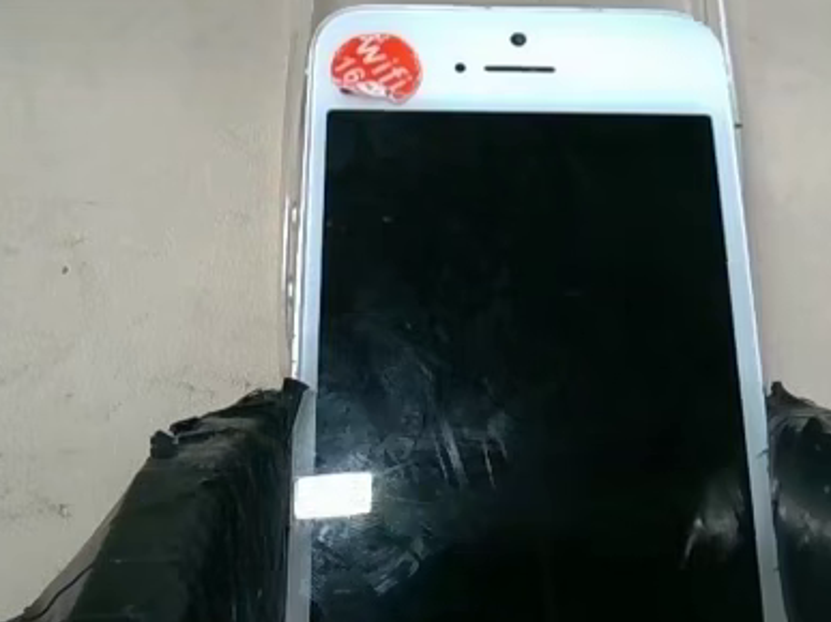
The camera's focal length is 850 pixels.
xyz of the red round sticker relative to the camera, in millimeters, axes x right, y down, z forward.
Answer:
-9, -41, 116
